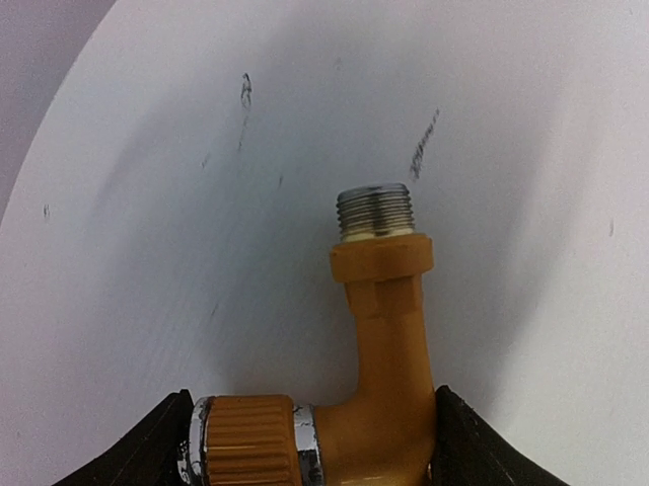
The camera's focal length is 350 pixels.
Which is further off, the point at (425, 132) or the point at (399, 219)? the point at (425, 132)
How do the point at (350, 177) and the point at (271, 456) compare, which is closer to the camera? the point at (271, 456)
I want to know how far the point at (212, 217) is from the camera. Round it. 11 cm
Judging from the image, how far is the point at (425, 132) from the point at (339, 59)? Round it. 4 cm
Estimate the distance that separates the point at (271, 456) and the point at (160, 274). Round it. 7 cm
